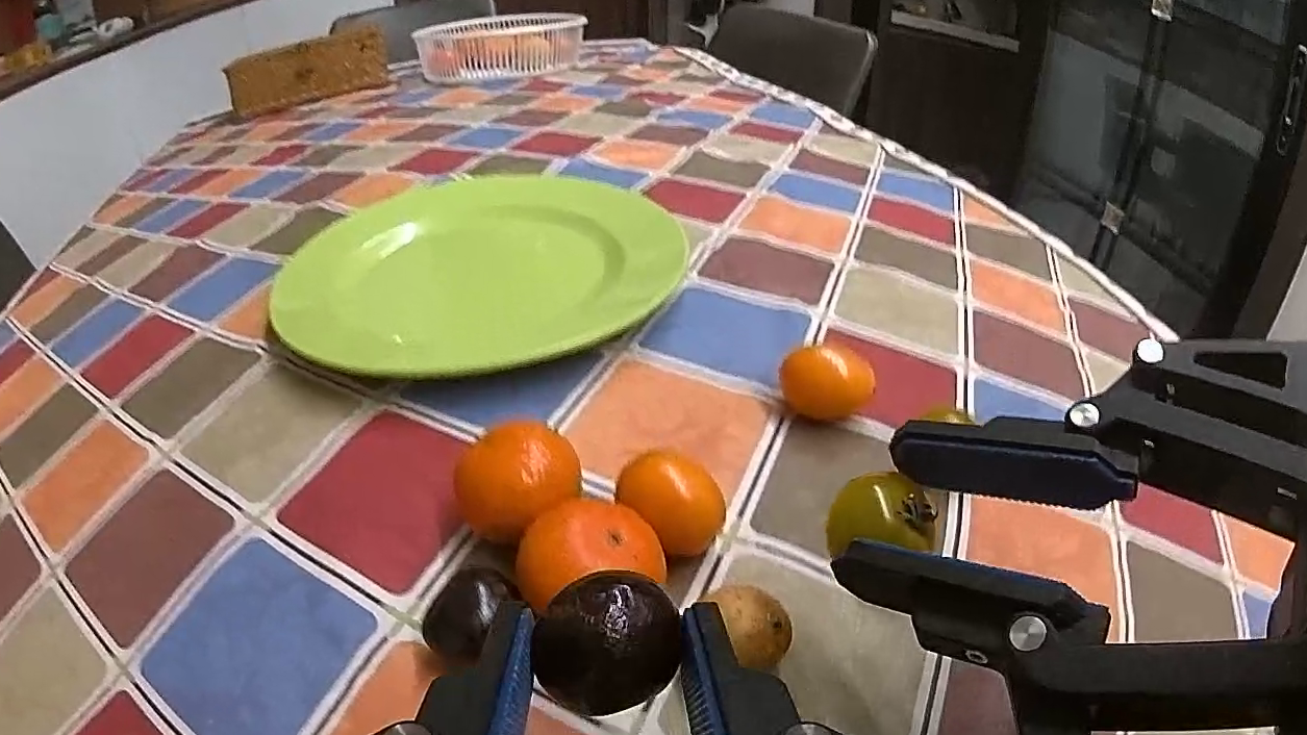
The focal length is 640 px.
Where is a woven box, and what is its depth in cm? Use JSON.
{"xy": [306, 73], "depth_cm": 75.5}
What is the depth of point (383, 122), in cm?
62.5
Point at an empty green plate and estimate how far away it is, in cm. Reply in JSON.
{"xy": [473, 286], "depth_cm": 31.7}
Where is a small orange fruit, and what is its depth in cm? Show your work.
Position in the image: (826, 378)
Edge pixels: (827, 345), (827, 422)
Span in the image = 422 − 345 = 77 px
Physical span ≈ 3.0 cm
Distance = focal length × physical span ÷ span in the image = 640 × 3.0 ÷ 77 = 24.9 cm
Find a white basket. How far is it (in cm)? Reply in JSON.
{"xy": [499, 43], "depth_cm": 73.5}
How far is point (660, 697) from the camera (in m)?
0.165
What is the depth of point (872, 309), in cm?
30.9
